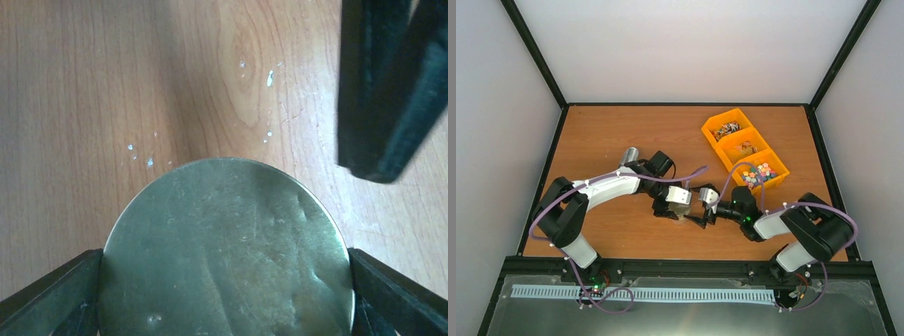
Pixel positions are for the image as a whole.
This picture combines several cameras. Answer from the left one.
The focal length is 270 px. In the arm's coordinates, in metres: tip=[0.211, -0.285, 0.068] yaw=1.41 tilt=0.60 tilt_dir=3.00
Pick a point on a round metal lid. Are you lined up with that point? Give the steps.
Round metal lid: at (224, 232)
Spot straight below the gripper: (223, 268)
Error right in the picture ≈ 0.001 m
Error up in the picture ≈ 0.013 m
Picture right, in the arm's axes = (cos(yaw), sin(yaw)) = (cos(1.41), sin(1.41)) = (0.160, 0.987)
Picture up, in the arm's axes = (-sin(yaw), cos(yaw)) = (-0.987, 0.160)
Move = error right × picture right + error up × picture up = 0.001 × (0.160, 0.987) + 0.013 × (-0.987, 0.160) = (-0.013, 0.003) m
Goal = tip + move = (0.211, -0.285) + (-0.013, 0.003) = (0.198, -0.282) m
Length of the move = √((-0.013)² + 0.003²) = 0.013 m
Lined up (within 0.02 m)? 0.013 < 0.02, so yes
